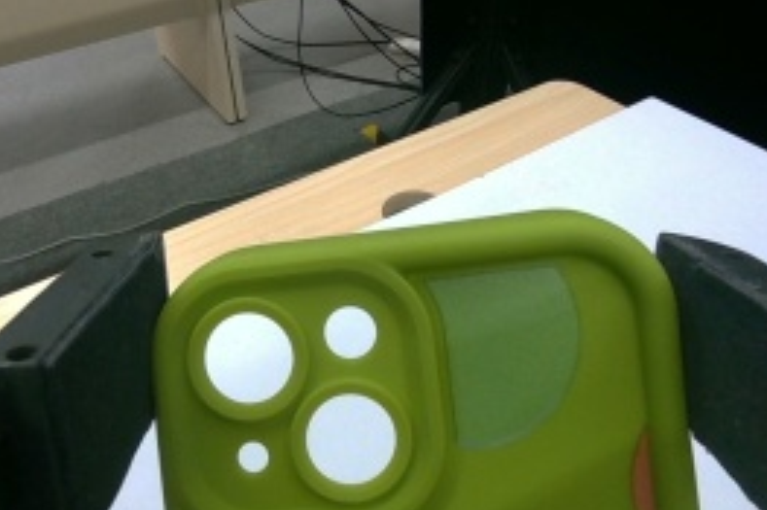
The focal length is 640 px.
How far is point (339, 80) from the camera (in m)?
1.93
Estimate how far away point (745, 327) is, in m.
0.08
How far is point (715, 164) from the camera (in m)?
0.47
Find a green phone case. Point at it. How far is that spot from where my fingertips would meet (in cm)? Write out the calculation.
Where the fingertips would meet: at (408, 267), depth ≈ 11.4 cm
Green phone case: at (418, 377), depth ≈ 8.7 cm
Ahead = object depth - fingertip depth = 8.7 - 11.4 = -2.7 cm
Right of the fingertips ≈ -0.1 cm
Down from the fingertips ≈ 1.3 cm
Straight-line distance = √(ahead² + right² + down²) = √((-2.7)² + (-0.1)² + 1.3²) = 3.0 cm
